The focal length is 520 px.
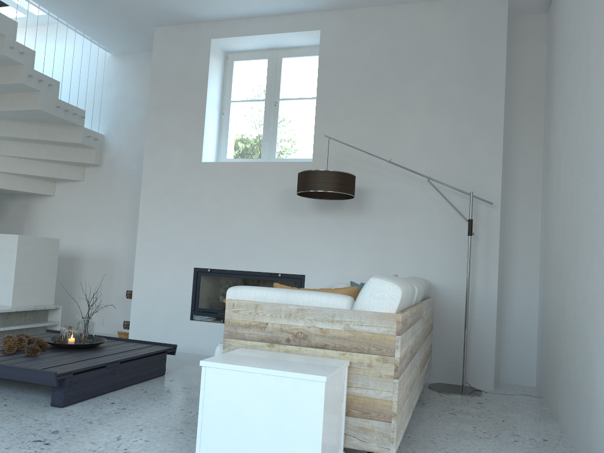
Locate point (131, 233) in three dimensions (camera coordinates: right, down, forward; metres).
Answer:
(-1.92, 0.00, 5.87)

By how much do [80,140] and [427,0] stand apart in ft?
12.7

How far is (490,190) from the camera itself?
13.9 feet

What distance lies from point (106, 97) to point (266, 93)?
2.12 metres

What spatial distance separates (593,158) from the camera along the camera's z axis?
2628mm

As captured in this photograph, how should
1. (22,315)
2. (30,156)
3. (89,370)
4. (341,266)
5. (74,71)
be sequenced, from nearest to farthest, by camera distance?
(89,370), (341,266), (22,315), (30,156), (74,71)

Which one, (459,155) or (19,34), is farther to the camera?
(19,34)

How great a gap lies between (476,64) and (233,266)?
276 cm

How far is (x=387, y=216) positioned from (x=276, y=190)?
1050 millimetres

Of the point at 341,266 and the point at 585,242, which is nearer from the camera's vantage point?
the point at 585,242

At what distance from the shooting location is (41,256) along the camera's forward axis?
5.12 metres

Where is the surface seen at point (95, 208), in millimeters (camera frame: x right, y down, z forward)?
(-2380, -284, 6038)

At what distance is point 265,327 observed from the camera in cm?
233

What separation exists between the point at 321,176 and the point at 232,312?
1.88m

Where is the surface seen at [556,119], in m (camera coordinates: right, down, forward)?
(1.88, -0.84, 3.85)

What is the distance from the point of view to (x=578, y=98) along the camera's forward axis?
10.1ft

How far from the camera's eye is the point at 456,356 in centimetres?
422

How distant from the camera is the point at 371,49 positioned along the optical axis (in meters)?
4.64

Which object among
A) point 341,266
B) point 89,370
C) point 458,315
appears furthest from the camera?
point 341,266

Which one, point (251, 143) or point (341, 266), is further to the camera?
point (251, 143)

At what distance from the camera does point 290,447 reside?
6.10ft

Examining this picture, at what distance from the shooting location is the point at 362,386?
218cm

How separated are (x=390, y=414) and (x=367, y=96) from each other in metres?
3.16
